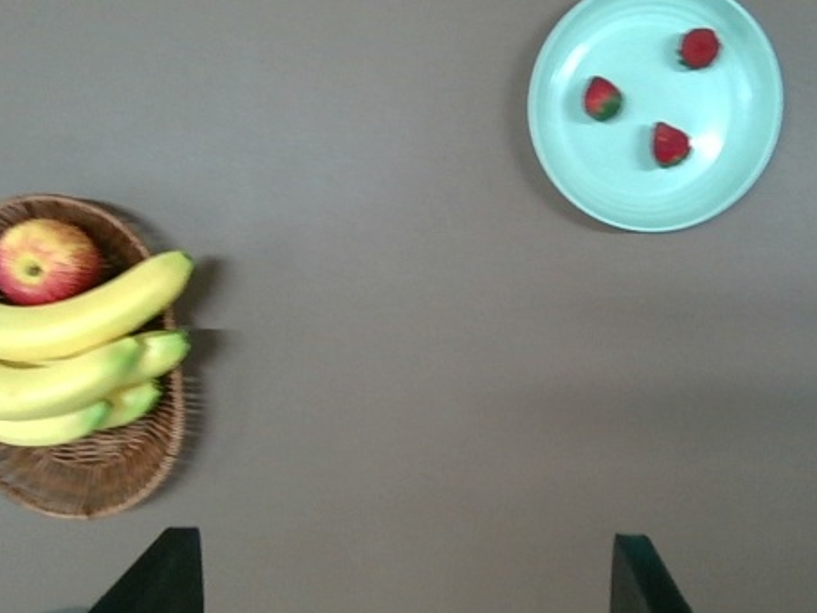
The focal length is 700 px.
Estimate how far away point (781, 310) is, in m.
0.591
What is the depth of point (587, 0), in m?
0.541
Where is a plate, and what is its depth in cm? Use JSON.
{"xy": [735, 177], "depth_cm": 56.3}
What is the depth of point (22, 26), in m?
0.579
